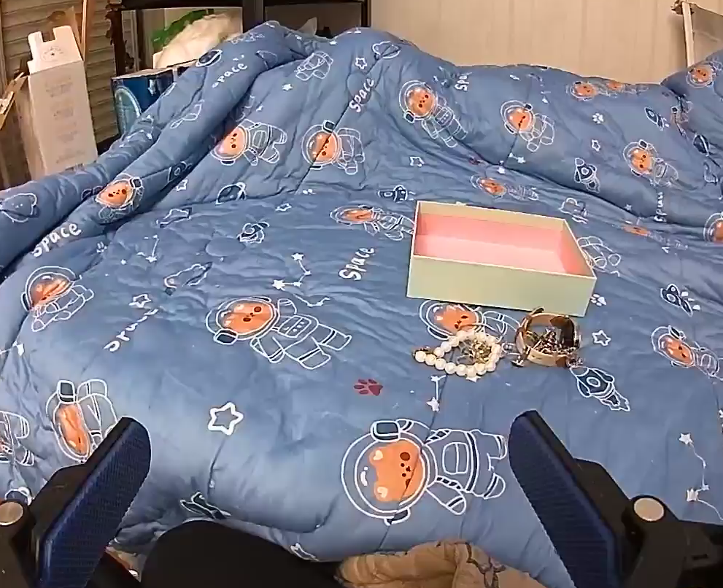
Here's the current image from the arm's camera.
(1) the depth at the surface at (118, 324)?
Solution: It's about 38.5 cm away.
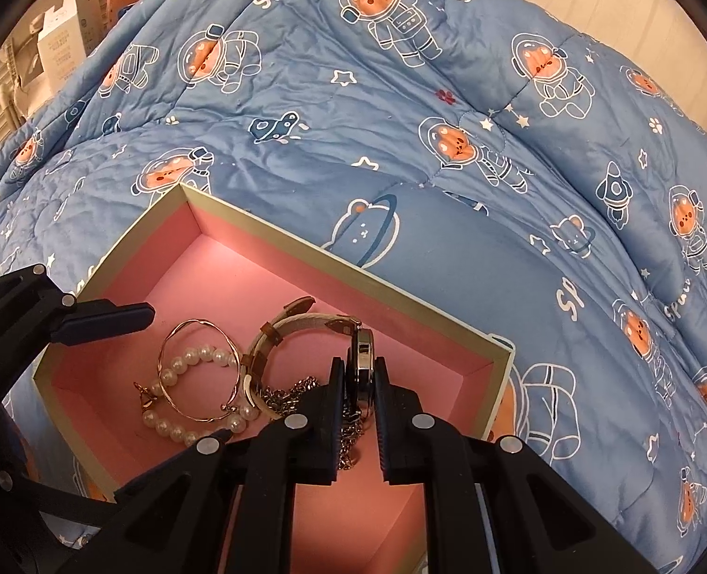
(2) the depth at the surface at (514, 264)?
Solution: It's about 15.9 cm away.
